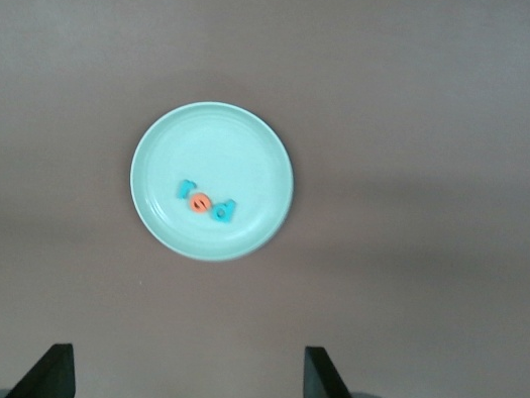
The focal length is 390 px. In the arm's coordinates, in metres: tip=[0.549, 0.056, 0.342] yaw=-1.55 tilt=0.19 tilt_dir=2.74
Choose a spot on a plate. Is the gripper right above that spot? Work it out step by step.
Plate: at (212, 170)
Spot straight below the gripper: (229, 181)
Error right in the image ≈ -0.022 m
Error up in the image ≈ 0.014 m
Image right, in the arm's axes = (cos(yaw), sin(yaw)) = (cos(-1.55), sin(-1.55)) = (0.021, -1.000)
Image up, in the arm's axes = (-sin(yaw), cos(yaw)) = (1.000, 0.021)
Move = error right * image right + error up * image up = -0.022 * (0.021, -1.000) + 0.014 * (1.000, 0.021) = (0.014, 0.022) m
Target = tip + move = (0.549, 0.056) + (0.014, 0.022) = (0.563, 0.078) m
Length of the move = sqrt(0.014^2 + 0.022^2) = 0.026 m
Lined up (within 0.02 m)? 0.026 >= 0.02, so no
